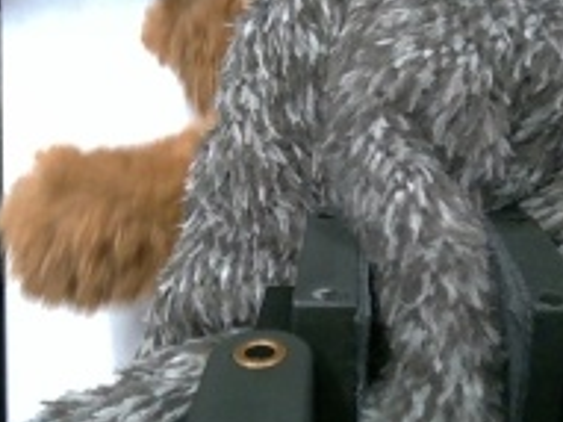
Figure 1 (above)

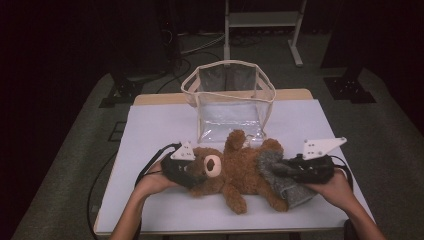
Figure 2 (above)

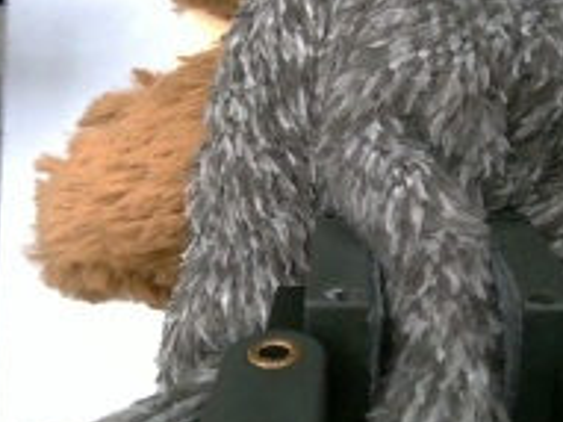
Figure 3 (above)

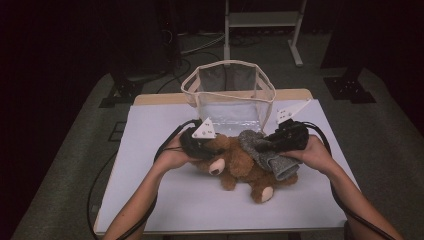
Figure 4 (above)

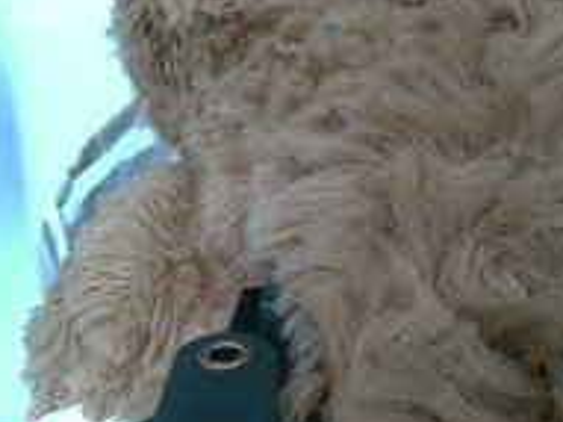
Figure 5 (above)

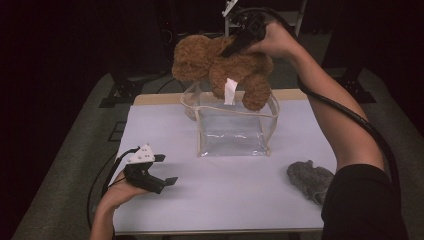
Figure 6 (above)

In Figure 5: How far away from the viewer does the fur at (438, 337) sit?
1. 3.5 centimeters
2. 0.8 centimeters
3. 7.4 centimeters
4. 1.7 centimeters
3
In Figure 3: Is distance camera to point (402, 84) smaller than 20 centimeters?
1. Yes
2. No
1
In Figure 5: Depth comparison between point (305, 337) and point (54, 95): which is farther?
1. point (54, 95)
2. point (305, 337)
1
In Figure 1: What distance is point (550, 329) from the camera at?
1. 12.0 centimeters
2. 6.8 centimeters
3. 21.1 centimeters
2
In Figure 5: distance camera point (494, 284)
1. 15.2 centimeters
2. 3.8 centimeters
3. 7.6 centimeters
3
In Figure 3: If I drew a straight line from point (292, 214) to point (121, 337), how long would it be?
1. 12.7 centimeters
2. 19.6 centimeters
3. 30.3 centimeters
2
